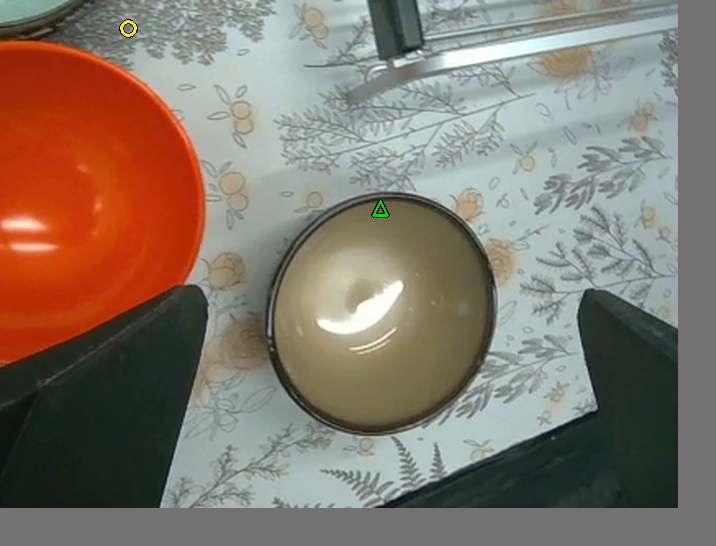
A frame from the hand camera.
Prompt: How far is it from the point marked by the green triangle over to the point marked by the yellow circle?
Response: approx. 14.5cm

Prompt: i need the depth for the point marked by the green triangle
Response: approx. 29.5cm

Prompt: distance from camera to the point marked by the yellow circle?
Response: approx. 30.4cm

